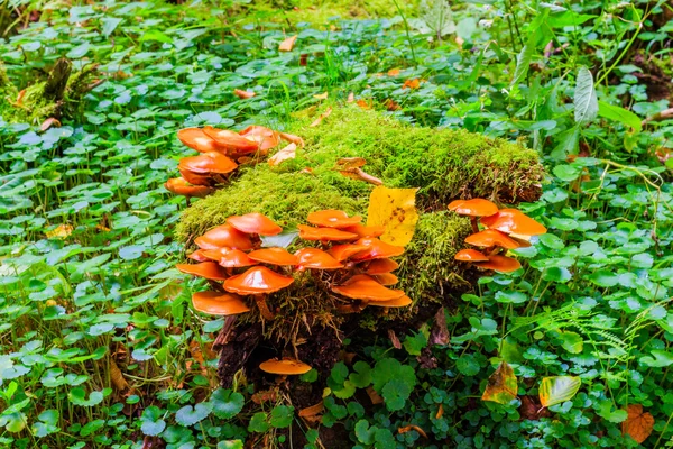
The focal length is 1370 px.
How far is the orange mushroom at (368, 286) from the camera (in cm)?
113.7
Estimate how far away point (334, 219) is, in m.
1.16
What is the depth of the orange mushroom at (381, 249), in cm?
114.7
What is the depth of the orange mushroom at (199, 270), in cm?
114.7
